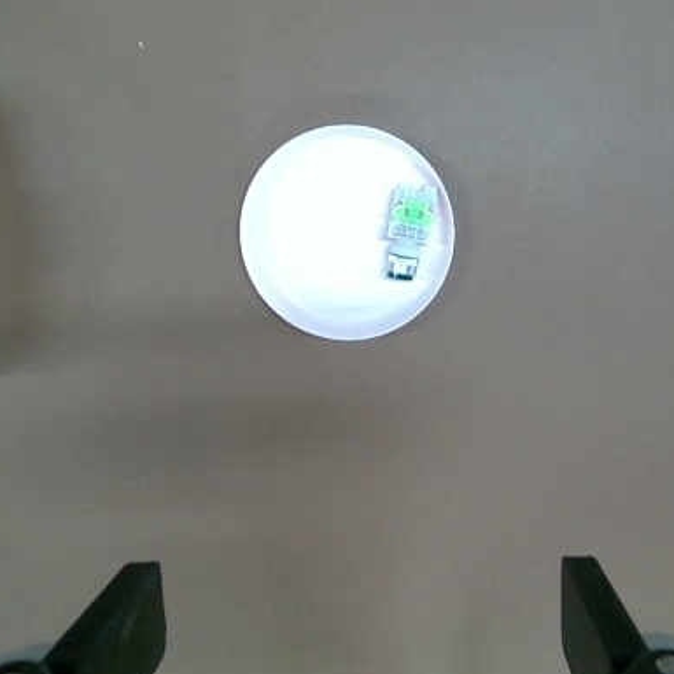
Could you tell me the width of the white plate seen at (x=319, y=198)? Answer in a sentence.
From the image, the width of the white plate seen at (x=319, y=198) is estimated at 18 cm.
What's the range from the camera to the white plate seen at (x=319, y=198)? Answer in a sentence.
The white plate seen at (x=319, y=198) is at a depth of 59 cm.
